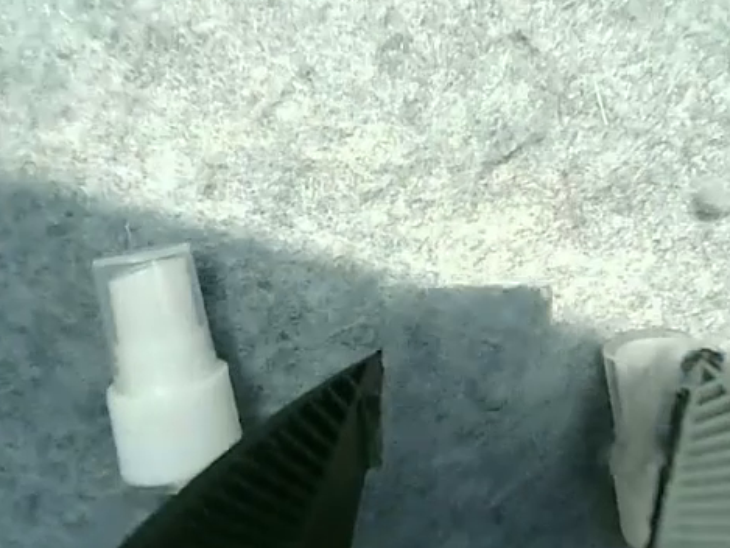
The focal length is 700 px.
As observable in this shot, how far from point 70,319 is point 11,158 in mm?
35

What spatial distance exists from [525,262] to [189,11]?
0.082 meters

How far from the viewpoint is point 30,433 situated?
15.8cm

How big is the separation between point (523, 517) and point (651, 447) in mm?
32

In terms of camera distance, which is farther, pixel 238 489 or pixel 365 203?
pixel 365 203

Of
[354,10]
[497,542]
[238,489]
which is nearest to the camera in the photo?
[238,489]

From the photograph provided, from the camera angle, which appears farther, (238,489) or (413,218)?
(413,218)

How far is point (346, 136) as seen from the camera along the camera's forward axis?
13.9 centimetres

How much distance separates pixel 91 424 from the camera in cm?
15.6

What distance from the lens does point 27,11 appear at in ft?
0.455

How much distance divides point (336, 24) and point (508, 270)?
5.9 cm

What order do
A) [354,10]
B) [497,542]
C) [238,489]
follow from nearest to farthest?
[238,489], [354,10], [497,542]

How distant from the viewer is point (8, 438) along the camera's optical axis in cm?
15.8

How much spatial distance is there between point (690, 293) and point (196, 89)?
0.350 feet

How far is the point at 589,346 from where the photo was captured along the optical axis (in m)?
0.144

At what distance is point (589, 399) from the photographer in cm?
14.7

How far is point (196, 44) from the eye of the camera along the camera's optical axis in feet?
0.451

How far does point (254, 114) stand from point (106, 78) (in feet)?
0.096

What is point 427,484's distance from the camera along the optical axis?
15.4 centimetres

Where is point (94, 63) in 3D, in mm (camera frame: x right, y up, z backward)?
(-52, 41, -140)

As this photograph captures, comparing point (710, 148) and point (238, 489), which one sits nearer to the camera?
point (238, 489)

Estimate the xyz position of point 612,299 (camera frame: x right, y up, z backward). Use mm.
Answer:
(51, -5, -142)

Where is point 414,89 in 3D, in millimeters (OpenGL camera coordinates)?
(10, 36, -136)
